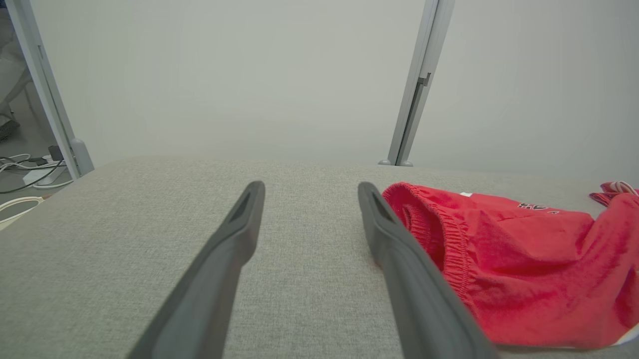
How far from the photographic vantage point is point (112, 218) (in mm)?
282

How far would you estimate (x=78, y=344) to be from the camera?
164mm

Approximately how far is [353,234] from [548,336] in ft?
0.579

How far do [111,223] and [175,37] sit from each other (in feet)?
1.801

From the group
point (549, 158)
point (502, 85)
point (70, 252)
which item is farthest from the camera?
point (549, 158)

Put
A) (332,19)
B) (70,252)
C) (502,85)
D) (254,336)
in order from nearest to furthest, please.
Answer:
1. (254,336)
2. (70,252)
3. (332,19)
4. (502,85)

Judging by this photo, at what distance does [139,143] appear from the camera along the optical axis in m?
0.774

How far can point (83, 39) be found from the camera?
2.043 ft

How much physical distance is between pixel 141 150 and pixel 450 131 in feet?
3.185

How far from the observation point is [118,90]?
693 mm

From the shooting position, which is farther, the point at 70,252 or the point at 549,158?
the point at 549,158

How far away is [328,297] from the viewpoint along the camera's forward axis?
208 mm

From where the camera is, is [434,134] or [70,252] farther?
[434,134]

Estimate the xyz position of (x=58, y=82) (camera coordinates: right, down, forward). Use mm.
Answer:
(-758, -249, 678)

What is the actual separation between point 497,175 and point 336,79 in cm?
43.9

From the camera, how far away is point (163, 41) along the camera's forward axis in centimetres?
62.9

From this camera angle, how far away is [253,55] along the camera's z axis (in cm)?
64.3

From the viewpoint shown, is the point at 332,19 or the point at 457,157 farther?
the point at 457,157

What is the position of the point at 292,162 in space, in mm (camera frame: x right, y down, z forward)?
(-48, -11, 441)

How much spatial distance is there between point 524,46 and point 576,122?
1.032 feet

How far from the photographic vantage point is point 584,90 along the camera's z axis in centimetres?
66.5

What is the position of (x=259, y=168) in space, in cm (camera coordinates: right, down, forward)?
(-10.0, -0.1, 41.4)

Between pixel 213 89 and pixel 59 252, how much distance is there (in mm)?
547
